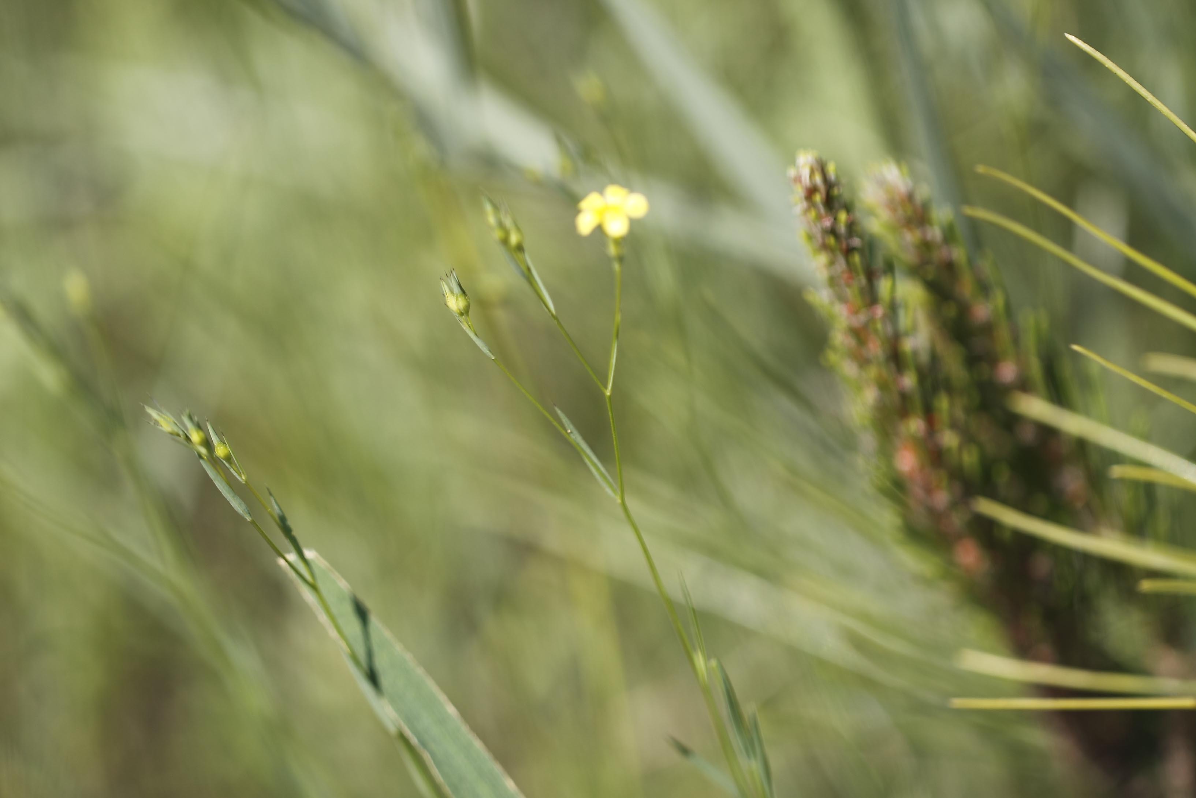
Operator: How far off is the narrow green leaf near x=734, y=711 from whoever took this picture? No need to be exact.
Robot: about 13 cm
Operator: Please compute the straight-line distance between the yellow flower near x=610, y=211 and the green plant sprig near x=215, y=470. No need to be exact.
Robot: about 6 cm
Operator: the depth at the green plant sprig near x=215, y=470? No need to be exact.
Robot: about 13 cm
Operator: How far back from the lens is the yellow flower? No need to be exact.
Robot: about 13 cm
